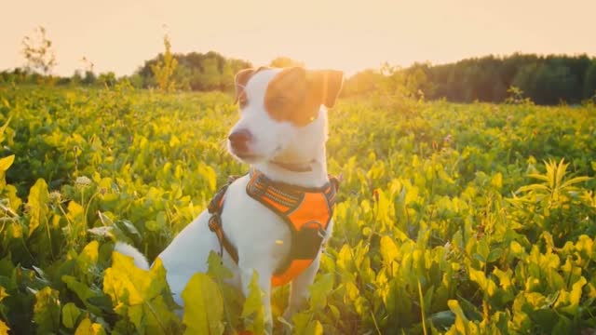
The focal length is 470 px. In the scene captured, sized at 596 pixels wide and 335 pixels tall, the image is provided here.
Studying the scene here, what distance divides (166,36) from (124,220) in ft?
42.3

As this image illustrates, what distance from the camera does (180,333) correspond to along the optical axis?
1908 millimetres

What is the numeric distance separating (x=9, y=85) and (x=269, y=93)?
56.7ft

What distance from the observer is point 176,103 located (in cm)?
1412

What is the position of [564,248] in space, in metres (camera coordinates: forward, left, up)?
(2.69, -1.53, -0.47)

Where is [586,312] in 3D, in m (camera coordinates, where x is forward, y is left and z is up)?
(2.25, -1.38, -0.70)

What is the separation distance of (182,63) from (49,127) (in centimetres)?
3558

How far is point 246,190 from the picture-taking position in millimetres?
2166

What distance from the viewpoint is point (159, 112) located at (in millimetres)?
10641

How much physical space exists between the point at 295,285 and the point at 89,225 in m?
1.66

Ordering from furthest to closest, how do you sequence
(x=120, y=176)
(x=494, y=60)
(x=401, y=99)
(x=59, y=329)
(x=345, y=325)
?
(x=494, y=60)
(x=401, y=99)
(x=120, y=176)
(x=345, y=325)
(x=59, y=329)

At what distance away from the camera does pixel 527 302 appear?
6.86ft

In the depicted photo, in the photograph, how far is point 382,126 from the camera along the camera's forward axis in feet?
28.7

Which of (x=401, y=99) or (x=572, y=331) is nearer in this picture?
(x=572, y=331)

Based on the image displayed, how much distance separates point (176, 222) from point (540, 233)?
2.51 m

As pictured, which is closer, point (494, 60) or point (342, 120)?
point (342, 120)

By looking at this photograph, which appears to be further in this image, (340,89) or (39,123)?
(39,123)

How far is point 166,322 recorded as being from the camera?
1842 mm

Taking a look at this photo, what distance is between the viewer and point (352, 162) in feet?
16.2

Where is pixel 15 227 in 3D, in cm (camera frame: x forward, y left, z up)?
(263, 159, -34)

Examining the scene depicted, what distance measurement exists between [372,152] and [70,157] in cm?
354

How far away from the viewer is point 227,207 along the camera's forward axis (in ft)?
7.43

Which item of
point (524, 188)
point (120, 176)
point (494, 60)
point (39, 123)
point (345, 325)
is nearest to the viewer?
point (345, 325)
